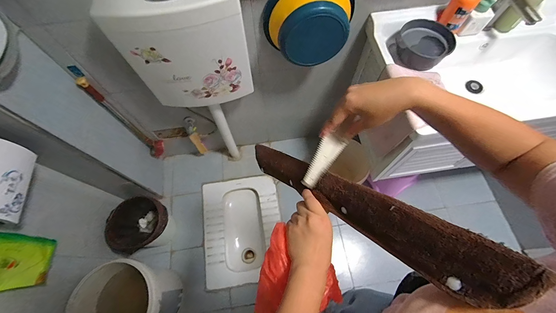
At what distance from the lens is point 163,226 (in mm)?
1146

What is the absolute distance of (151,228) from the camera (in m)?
1.319

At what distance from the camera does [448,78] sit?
96.3 centimetres

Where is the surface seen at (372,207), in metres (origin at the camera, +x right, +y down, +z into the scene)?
(0.124, 0.067, 0.323)

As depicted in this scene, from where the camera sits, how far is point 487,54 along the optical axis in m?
0.889

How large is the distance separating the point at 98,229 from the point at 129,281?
301mm

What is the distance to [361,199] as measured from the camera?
13.31 inches

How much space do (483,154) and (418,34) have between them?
628mm

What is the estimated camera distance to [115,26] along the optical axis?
63.3 centimetres

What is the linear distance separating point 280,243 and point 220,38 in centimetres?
61.2

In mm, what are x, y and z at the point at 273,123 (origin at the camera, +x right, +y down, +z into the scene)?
(-26, -188, 1417)

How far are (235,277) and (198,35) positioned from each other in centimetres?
112.4

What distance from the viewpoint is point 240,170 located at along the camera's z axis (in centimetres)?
148.6

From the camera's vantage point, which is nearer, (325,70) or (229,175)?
(325,70)

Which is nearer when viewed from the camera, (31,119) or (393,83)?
(393,83)

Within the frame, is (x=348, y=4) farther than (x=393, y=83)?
Yes

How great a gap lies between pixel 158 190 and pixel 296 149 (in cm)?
85.8

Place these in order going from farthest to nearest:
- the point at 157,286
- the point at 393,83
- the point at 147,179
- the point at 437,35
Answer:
the point at 147,179, the point at 157,286, the point at 437,35, the point at 393,83

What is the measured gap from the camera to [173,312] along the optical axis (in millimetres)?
1174

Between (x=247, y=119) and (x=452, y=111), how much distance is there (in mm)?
1090

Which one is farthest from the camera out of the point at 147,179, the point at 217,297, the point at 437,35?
the point at 147,179

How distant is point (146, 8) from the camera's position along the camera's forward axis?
61.6 centimetres

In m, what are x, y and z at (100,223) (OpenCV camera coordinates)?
(-0.830, 0.314, 1.149)
